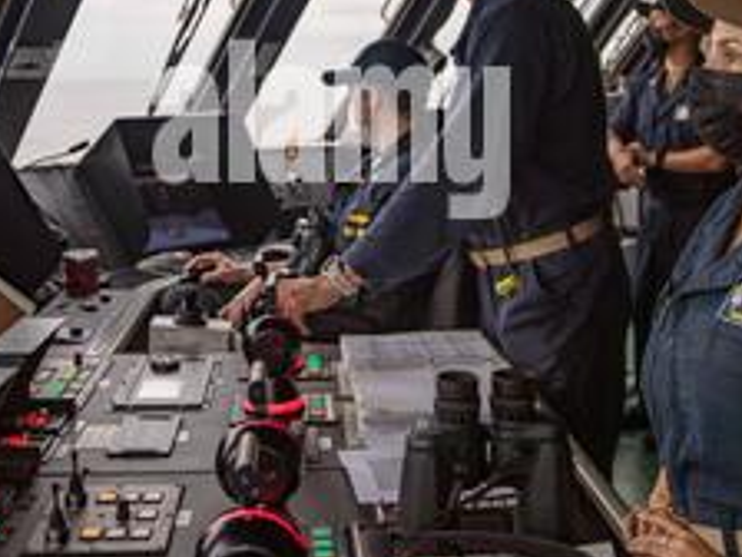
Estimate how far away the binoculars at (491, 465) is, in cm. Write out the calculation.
Endpoints: (397, 501), (583, 501)
Real span: about 25.0 cm
Span in the image = 583 - 397 = 186 px
Focal length: about 900 px
Distance = focal length * real span / span in the image = 900 * 25.0 / 186 = 121.0 cm
